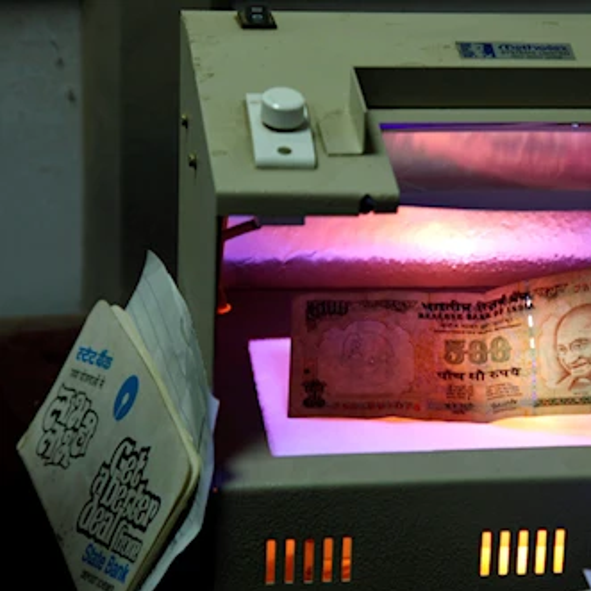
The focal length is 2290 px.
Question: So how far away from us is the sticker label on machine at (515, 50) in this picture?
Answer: 97.7 cm

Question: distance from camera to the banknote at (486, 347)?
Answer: 98.3 cm

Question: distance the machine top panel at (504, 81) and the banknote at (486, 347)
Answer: 11.5 cm

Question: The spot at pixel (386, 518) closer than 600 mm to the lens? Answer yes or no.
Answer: No

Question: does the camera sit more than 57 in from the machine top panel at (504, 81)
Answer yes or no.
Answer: No

